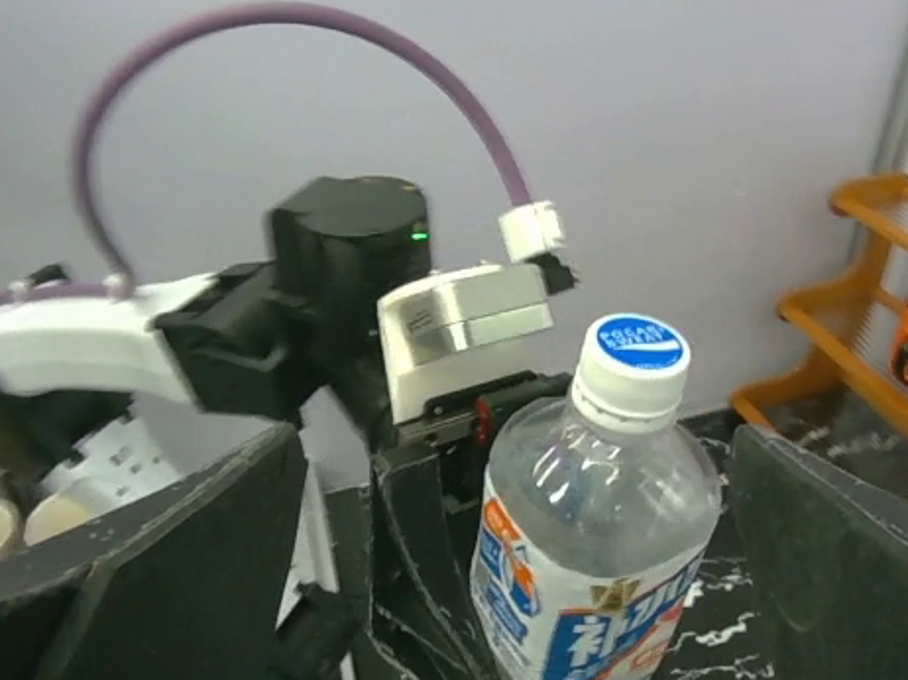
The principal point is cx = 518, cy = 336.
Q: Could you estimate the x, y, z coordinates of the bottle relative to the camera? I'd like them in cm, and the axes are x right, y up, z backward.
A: [2.3, -4.9, -21.6]
